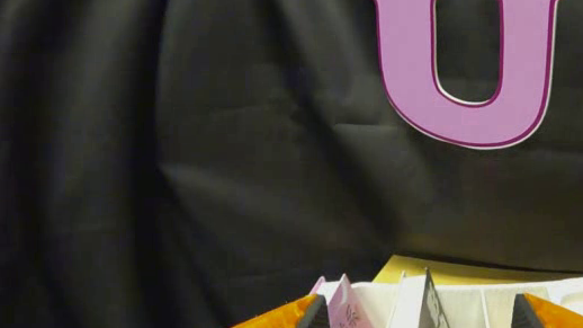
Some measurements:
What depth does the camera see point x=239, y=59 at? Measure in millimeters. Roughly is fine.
608 mm

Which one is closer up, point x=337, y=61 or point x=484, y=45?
point x=484, y=45

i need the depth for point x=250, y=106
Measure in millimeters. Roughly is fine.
637 mm

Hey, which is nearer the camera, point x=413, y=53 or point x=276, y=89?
point x=413, y=53

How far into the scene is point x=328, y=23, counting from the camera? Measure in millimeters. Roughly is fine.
549 mm

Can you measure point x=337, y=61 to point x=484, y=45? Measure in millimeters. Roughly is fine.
241 mm

